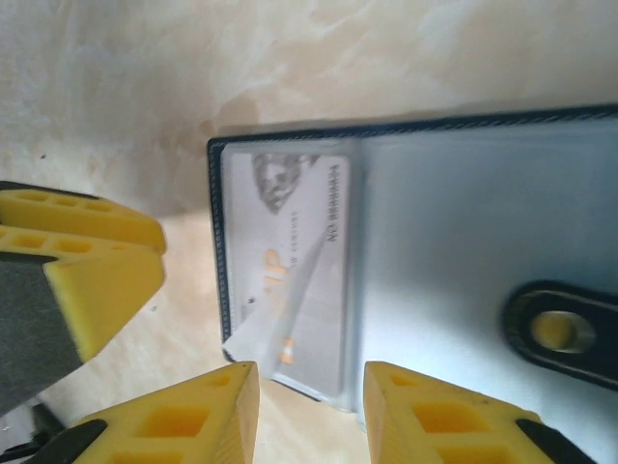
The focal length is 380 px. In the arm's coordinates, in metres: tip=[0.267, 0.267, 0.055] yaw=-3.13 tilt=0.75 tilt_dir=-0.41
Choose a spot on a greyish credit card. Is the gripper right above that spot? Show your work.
Greyish credit card: at (286, 200)
Going straight down, the gripper lands at: (397, 324)
Offset right in the image: about -0.039 m
Offset up in the image: about 0.040 m
Image right, in the arm's axes = (cos(yaw), sin(yaw)) = (cos(-3.13), sin(-3.13)) = (-1.000, -0.012)
Image up, in the arm's axes = (-sin(yaw), cos(yaw)) = (0.012, -1.000)
Move = offset right * image right + offset up * image up = -0.039 * (-1.000, -0.012) + 0.040 * (0.012, -1.000) = (0.039, -0.040) m
New position = tip + move = (0.267, 0.267) + (0.039, -0.040) = (0.306, 0.227) m
Length of the move = sqrt(0.039^2 + (-0.040)^2) = 0.056 m
Lined up (within 0.02 m)? 0.056 >= 0.02, so no
